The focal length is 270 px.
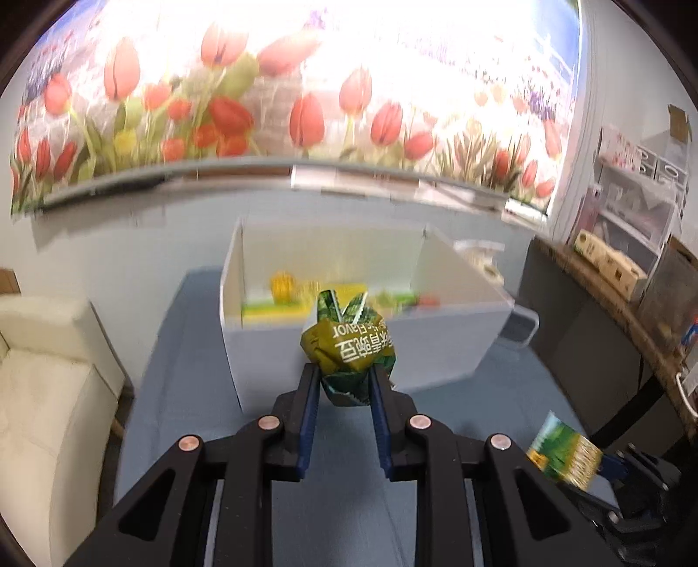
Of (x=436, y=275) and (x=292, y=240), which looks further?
(x=436, y=275)

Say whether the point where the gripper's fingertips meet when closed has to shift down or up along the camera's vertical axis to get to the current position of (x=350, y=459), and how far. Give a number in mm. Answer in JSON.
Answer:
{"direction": "down", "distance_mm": 111}

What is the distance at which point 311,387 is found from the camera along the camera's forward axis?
0.315 ft

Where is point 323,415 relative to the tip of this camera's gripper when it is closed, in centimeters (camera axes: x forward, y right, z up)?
(12.3, -2.1, -8.0)

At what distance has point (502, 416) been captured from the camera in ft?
0.89

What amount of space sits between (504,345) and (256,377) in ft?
1.24

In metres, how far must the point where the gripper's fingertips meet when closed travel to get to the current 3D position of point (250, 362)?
0.10

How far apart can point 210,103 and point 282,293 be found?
13.52 inches

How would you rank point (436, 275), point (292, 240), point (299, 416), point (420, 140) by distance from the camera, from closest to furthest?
point (299, 416), point (292, 240), point (436, 275), point (420, 140)

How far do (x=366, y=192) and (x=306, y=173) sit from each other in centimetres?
14.8

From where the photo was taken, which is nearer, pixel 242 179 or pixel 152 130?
pixel 152 130

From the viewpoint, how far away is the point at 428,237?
1.329 ft

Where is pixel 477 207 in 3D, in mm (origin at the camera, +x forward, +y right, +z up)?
(608, 347, 247)

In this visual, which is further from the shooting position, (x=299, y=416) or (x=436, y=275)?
(x=436, y=275)

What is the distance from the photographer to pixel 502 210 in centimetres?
65.3

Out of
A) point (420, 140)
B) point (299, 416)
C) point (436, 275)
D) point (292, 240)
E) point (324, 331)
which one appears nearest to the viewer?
point (299, 416)

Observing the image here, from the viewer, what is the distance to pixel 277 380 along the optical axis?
0.715 ft

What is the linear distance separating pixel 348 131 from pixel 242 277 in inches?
12.22

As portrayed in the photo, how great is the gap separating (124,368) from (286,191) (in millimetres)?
771

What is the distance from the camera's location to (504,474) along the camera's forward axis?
50 mm

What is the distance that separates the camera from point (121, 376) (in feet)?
2.08

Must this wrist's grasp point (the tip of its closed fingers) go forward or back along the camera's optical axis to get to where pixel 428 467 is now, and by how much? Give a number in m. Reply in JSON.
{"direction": "back", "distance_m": 0.074}

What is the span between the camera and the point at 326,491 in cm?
18.9

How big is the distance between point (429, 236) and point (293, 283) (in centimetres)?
22.3

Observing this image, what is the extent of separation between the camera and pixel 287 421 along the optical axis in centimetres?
7.7

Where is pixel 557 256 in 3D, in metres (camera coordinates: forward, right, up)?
(0.539, 0.566, 0.121)

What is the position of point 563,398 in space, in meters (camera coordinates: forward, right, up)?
(0.295, 0.343, -0.151)
